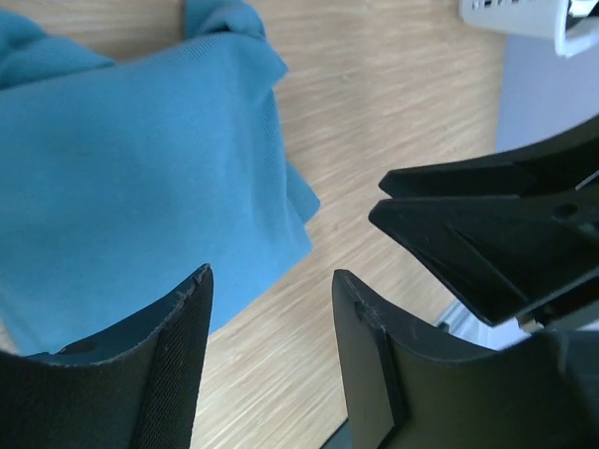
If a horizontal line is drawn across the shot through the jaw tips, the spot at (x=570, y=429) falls below it.
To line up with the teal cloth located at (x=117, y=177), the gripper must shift left.
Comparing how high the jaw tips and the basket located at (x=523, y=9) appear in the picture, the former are lower.
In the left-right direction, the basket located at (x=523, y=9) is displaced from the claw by 229 mm to the right.
